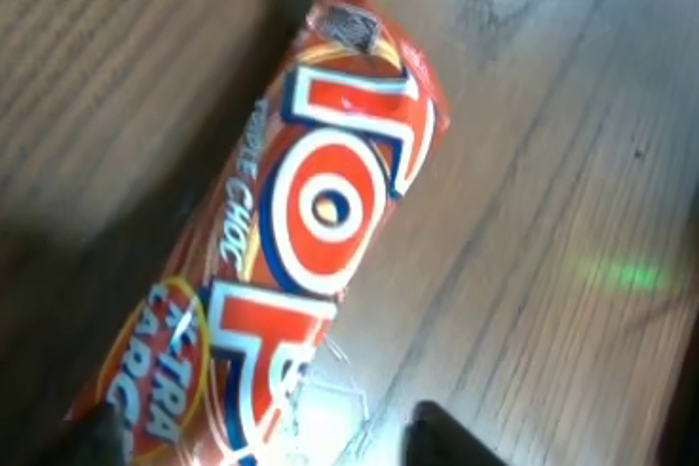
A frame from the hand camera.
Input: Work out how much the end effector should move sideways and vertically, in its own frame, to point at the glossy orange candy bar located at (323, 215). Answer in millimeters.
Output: 13 mm right; 21 mm up
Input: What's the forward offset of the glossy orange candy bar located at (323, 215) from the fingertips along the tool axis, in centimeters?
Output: 3 cm
